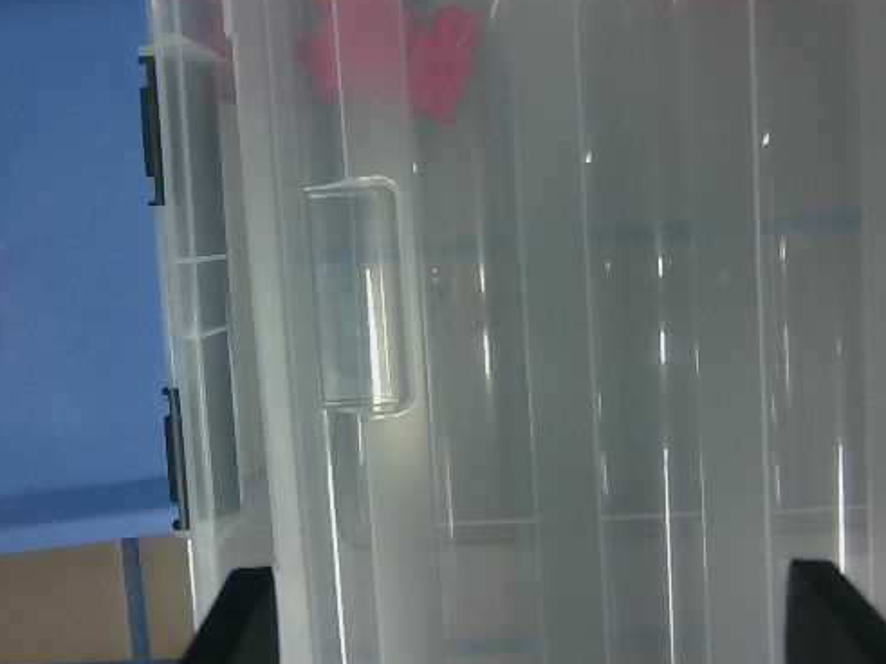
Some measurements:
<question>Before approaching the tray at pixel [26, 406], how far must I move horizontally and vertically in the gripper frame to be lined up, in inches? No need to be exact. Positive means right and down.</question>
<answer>[-10, 2]</answer>
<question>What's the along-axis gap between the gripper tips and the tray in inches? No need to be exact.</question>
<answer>12</answer>
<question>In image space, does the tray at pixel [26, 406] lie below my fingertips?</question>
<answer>no</answer>
